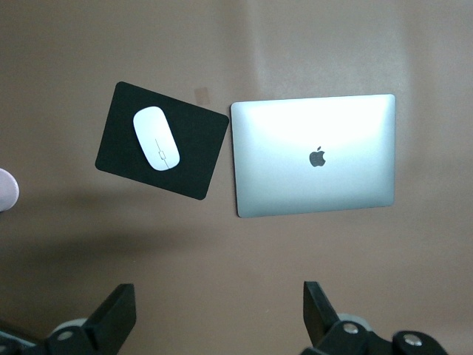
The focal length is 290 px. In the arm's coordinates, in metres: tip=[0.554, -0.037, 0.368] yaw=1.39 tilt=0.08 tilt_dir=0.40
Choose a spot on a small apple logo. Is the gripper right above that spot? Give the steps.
Small apple logo: pixel (315, 157)
Where the gripper would land: (223, 182)
Offset right in the picture ≈ 0.171 m
Offset up in the picture ≈ 0.043 m
Picture right, in the arm's axes = (cos(yaw), sin(yaw)) = (cos(1.39), sin(1.39)) = (0.180, 0.984)
Picture up, in the arm's axes = (-sin(yaw), cos(yaw)) = (-0.984, 0.180)
Move = offset right * picture right + offset up * picture up = 0.171 * (0.180, 0.984) + 0.043 * (-0.984, 0.180) = (-0.012, 0.176) m
Goal = tip + move = (0.554, -0.037) + (-0.012, 0.176) = (0.542, 0.139) m
Distance to move = sqrt((-0.012)^2 + 0.176^2) = 0.176 m
Lined up (within 0.02 m)? 0.176 >= 0.02, so no
